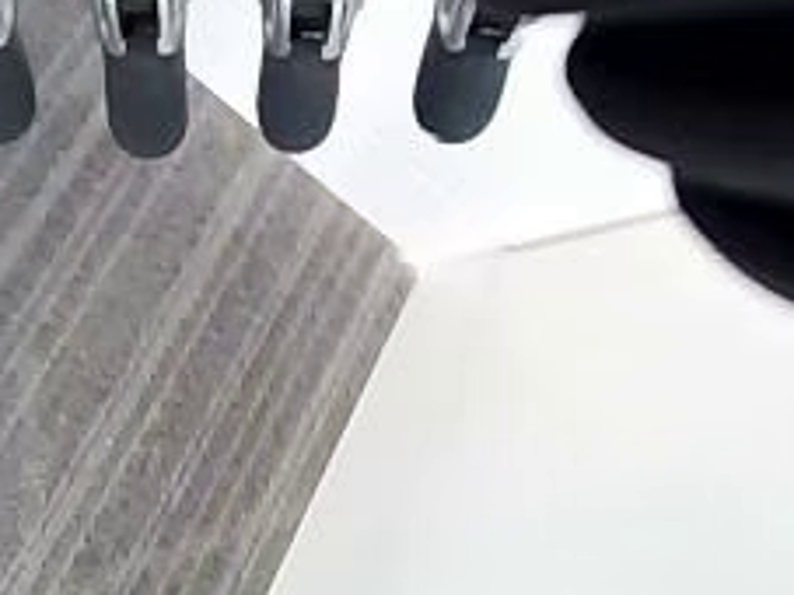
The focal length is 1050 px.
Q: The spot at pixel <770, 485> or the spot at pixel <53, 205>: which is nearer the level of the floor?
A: the spot at pixel <53, 205>
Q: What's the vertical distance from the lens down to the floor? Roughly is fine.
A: 66 cm
